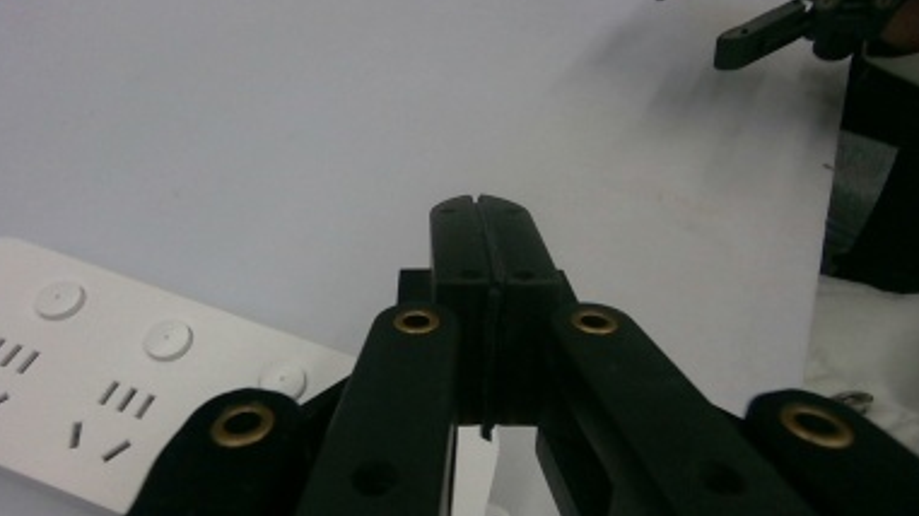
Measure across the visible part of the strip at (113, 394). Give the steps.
Physical size ≈ 6.9 cm
Edges: (78, 495), (151, 289)
Apparent size = √((151 − 78)² + (495 − 289)²) = 219 px
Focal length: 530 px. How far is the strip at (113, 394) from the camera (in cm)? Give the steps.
Distance = focal length × physical size / apparent size = 530 × 6.9 / 219 = 16.7 cm
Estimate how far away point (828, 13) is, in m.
0.249
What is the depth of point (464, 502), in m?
0.155
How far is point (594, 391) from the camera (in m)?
0.064
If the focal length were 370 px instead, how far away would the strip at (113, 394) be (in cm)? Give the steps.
Distance = focal length × physical size / apparent size = 370 × 6.9 / 219 = 11.7 cm
